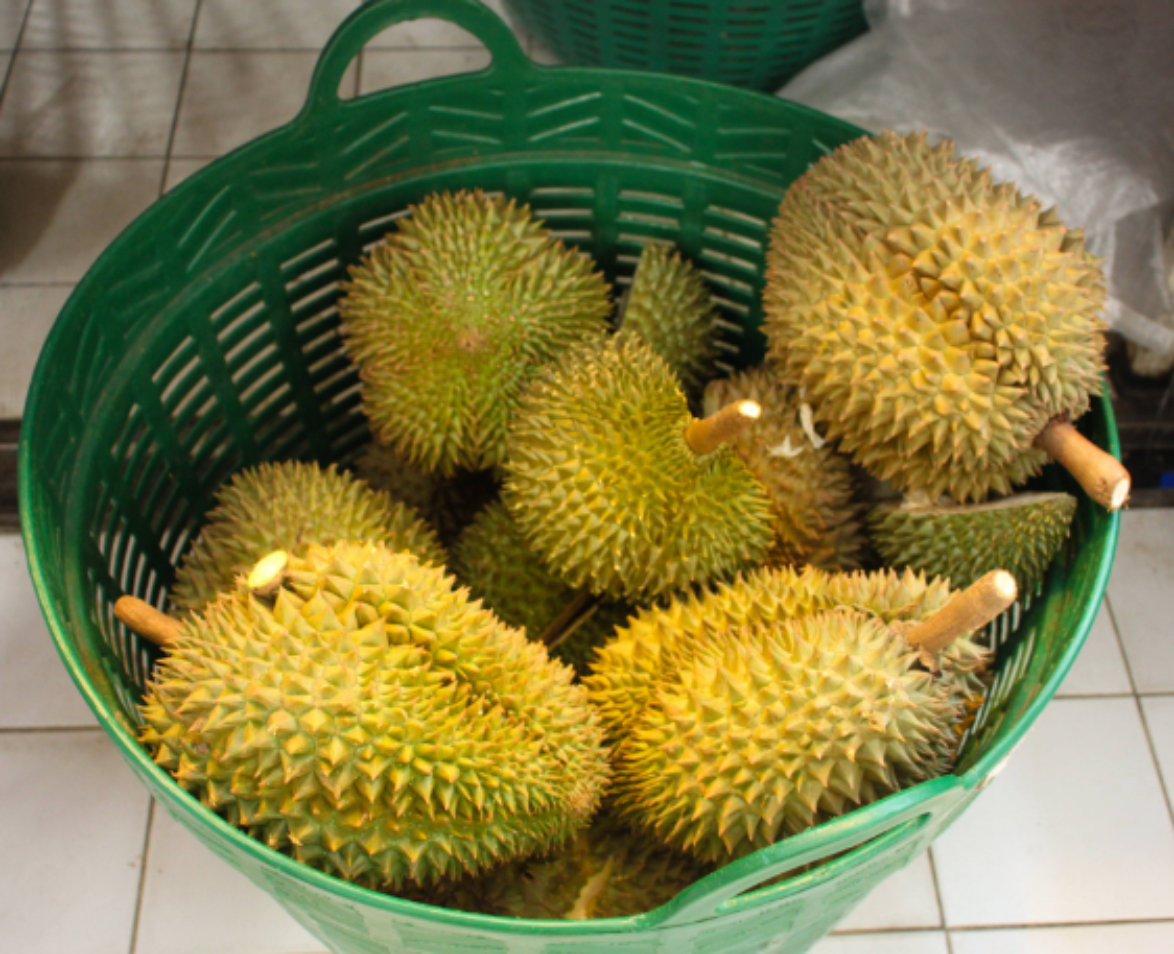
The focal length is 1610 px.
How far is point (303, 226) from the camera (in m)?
1.10
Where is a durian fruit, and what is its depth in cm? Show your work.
Pixel: (374, 719)
Opposite edges: (115, 610), (604, 781)
Size in pixels = √((604 − 115)² + (781 − 610)²) = 518 px
Real size ≈ 27.0 cm
Depth = focal length × real size ÷ size in pixels = 1610 × 27.0 ÷ 518 = 83.9 cm
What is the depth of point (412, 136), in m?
1.11
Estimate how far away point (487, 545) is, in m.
1.10
